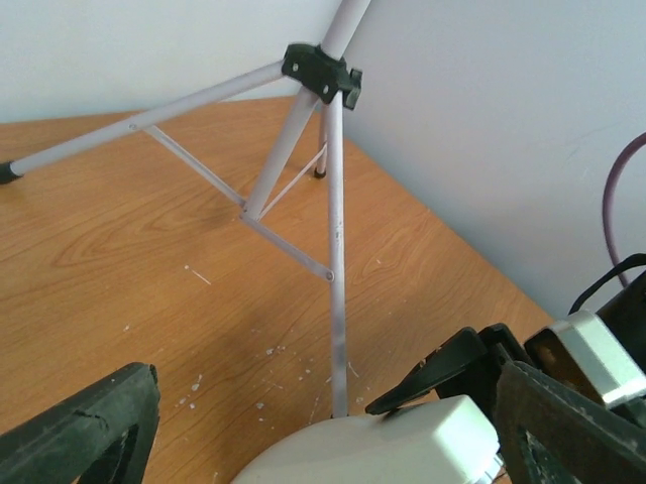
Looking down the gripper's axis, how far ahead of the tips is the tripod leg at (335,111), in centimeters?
Around 26.4 cm

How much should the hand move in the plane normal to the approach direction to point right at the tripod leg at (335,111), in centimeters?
0.8 cm to the right / 3.5 cm up

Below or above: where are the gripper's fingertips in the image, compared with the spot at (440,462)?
Above

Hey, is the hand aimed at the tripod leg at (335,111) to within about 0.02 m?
No

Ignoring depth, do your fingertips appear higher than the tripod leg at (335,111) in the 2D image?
No

